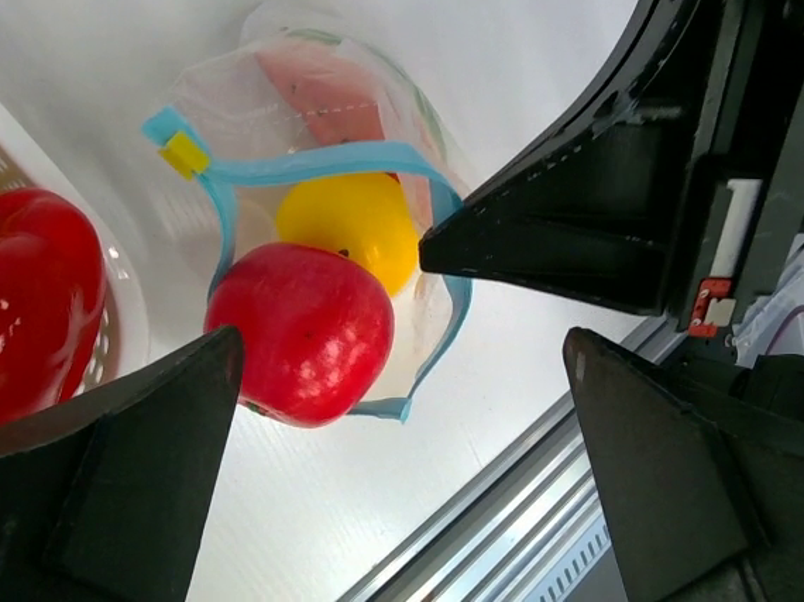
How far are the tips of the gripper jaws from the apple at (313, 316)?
2.3 inches from the fingertips.
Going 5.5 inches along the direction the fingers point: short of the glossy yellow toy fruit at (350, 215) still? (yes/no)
No
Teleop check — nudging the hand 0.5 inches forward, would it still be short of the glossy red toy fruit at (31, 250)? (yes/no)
Yes
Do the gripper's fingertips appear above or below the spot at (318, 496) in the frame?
The gripper's fingertips appear above the spot at (318, 496) in the frame.
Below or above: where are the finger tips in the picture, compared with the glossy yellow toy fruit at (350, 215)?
In the picture, the finger tips are below the glossy yellow toy fruit at (350, 215).
